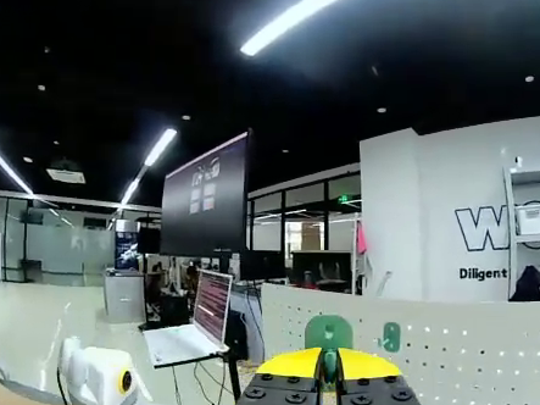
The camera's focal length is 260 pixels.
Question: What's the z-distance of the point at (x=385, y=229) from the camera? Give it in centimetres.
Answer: 262.2 cm or so.

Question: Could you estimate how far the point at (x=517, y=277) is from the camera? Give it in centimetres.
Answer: 153.4 cm or so.

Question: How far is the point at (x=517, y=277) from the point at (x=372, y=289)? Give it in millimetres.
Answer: ~1644 mm

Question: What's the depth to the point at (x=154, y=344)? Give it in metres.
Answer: It's about 0.743 m away.

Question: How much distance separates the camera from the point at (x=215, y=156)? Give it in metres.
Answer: Its depth is about 0.818 m.

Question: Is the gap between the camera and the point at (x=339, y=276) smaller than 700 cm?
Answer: Yep.

